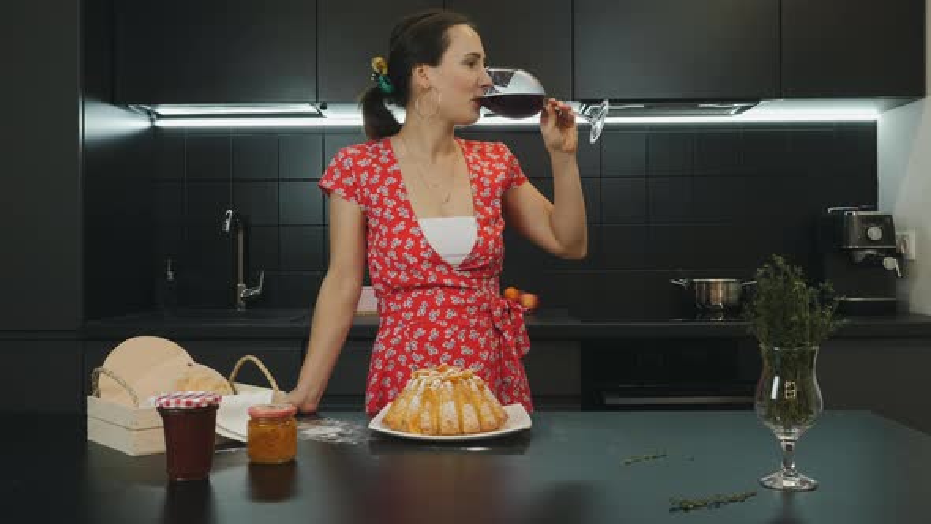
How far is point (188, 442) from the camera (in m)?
1.264
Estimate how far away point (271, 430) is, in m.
1.342
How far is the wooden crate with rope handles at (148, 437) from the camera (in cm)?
142.9
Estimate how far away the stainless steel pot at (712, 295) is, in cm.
319.3
